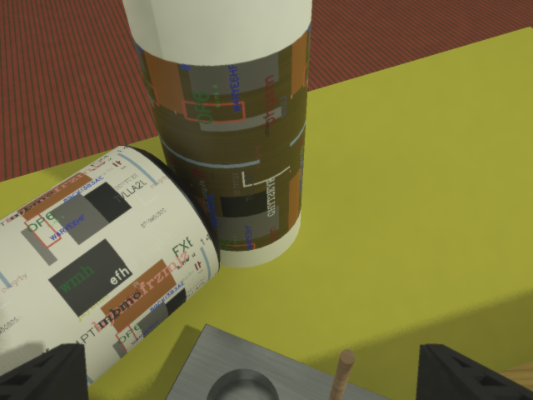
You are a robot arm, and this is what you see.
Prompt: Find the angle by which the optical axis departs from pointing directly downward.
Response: 41 deg.

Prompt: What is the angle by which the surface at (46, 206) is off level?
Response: 12 deg.

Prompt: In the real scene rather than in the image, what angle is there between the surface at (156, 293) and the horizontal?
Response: 77 deg.

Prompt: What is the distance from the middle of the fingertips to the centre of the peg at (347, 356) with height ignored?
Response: 3.0 centimetres.

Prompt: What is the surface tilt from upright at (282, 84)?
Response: 0 deg.

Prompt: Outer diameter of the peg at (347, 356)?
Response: 0.4 centimetres.

